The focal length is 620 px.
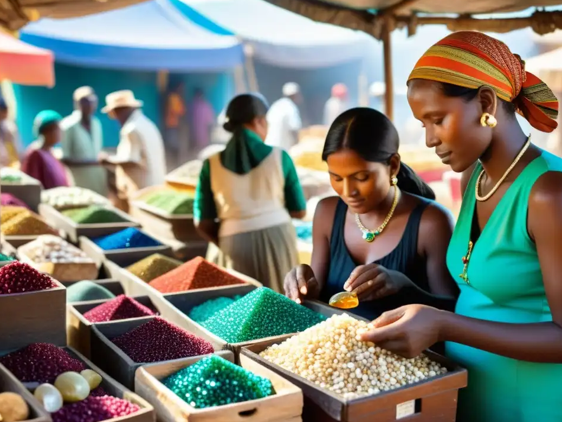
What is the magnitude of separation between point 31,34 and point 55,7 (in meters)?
7.30

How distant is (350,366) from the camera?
51.7 inches

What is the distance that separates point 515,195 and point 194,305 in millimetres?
1282

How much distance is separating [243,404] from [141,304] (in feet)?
3.69

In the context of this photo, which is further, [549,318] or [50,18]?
[50,18]

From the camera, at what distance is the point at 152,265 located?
9.32ft

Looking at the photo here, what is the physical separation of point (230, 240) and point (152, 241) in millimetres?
432

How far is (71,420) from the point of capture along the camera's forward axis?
112 centimetres

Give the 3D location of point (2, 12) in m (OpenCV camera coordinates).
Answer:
(-1.39, -0.99, 3.10)

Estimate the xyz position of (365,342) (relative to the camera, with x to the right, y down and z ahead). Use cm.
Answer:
(19, 29, 138)

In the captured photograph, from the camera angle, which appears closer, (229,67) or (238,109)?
(238,109)

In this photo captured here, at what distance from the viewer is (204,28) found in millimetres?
11078

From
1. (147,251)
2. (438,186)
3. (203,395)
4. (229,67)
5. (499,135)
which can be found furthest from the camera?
(229,67)

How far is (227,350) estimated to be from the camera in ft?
4.89

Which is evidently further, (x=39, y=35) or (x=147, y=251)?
(x=39, y=35)

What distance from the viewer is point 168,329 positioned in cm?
171

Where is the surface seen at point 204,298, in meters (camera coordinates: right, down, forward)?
(-0.28, 0.32, 2.27)

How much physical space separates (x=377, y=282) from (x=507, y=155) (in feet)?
1.66

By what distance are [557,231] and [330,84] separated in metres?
13.8

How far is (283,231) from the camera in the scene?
3574 mm

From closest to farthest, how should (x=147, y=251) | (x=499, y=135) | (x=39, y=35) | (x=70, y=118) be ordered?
(x=499, y=135) → (x=147, y=251) → (x=70, y=118) → (x=39, y=35)

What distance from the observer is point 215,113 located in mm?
13069

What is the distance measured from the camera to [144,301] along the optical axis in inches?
91.5
